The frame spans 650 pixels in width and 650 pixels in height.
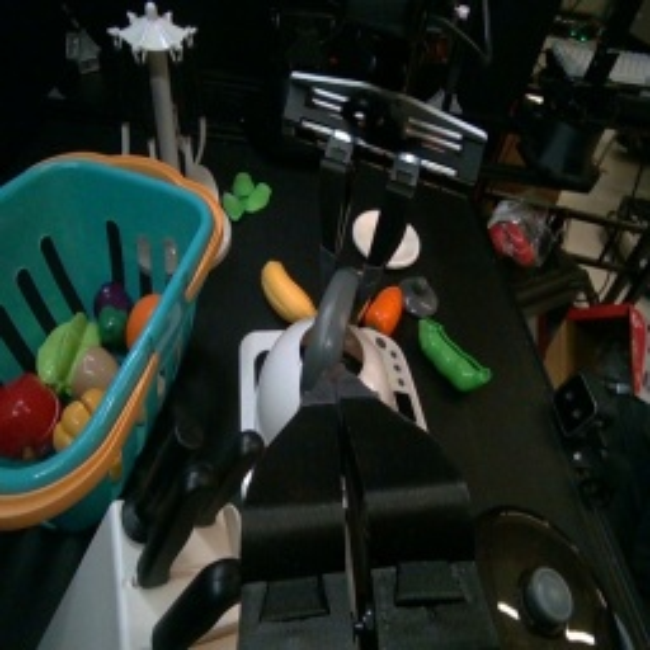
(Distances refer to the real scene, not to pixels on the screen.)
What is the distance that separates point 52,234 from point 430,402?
16.22 inches

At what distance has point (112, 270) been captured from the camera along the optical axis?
419 millimetres

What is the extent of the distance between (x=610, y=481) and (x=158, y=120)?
0.548 metres

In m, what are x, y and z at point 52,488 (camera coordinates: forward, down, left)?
(0.204, 0.063, 0.142)

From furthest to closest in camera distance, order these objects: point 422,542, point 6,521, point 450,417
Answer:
point 450,417 → point 6,521 → point 422,542

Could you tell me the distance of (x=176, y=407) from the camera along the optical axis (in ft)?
1.349

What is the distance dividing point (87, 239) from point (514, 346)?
0.513m

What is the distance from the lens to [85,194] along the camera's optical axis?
38.5 centimetres

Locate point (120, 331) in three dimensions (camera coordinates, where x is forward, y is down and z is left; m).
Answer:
(0.386, 0.003, 0.201)

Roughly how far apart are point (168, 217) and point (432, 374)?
32.1cm

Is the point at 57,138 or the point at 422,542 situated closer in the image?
the point at 422,542

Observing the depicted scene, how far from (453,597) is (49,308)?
426 millimetres

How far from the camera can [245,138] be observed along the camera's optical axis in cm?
72.2

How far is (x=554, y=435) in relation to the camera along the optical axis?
0.452 metres

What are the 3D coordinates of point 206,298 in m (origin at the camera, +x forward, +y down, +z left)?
(0.503, -0.028, 0.151)

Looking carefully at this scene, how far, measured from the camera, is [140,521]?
177 mm

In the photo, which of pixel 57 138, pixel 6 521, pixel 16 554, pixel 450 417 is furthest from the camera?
pixel 57 138

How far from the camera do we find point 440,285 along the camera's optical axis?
1.878 ft

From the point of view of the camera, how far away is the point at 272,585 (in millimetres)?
72

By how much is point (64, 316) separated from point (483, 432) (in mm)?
452

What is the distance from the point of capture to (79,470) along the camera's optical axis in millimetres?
215

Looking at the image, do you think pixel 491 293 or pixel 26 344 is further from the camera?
pixel 491 293
